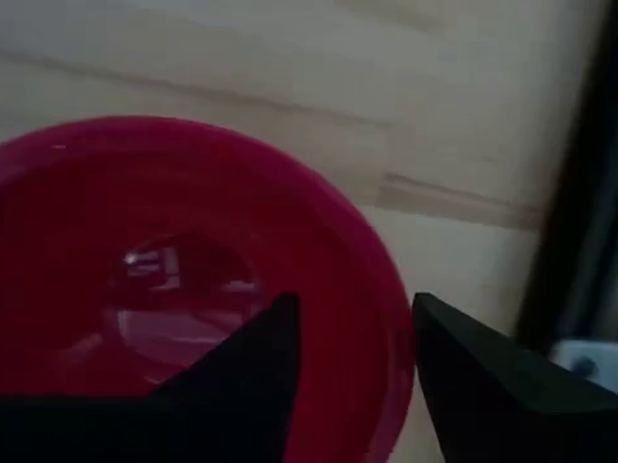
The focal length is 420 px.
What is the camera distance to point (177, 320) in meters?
0.127

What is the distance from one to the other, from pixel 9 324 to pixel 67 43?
0.274ft

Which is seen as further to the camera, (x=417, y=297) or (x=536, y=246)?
(x=536, y=246)

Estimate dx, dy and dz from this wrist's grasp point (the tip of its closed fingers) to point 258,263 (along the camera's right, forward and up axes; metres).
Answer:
(-0.027, 0.015, 0.010)

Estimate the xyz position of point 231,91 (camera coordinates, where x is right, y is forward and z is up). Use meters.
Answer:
(-0.025, 0.137, 0.046)

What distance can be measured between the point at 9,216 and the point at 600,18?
0.202 meters

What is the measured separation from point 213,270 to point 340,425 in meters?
0.058

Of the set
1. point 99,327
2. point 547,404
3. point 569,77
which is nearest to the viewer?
point 547,404

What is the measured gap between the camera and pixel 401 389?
0.106 m

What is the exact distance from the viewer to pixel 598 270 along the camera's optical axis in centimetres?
16.1

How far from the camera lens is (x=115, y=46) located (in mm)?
128

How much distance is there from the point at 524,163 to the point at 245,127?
4.18 inches

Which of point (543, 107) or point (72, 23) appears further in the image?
point (543, 107)

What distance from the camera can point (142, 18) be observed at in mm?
128

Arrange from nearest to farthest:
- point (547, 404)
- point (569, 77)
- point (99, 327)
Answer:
point (547, 404), point (99, 327), point (569, 77)

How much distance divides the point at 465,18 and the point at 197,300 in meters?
0.131

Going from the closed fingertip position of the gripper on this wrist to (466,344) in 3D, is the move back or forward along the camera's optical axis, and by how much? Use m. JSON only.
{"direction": "back", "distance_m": 0.036}

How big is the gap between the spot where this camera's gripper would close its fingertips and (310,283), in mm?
17

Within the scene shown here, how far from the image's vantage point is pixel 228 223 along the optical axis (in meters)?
0.120

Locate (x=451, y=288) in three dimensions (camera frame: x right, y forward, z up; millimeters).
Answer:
(57, 164, -23)

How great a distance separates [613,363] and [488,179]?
0.291ft

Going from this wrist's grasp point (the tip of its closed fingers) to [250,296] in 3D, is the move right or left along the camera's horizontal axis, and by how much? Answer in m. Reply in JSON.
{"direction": "left", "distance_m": 0.030}

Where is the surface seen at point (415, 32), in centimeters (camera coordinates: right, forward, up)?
(3.6, 14.2, 6.8)

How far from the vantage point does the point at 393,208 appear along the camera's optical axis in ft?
0.505

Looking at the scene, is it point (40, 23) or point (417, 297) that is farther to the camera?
point (40, 23)

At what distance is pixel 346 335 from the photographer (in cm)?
11.7

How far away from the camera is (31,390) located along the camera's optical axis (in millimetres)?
110
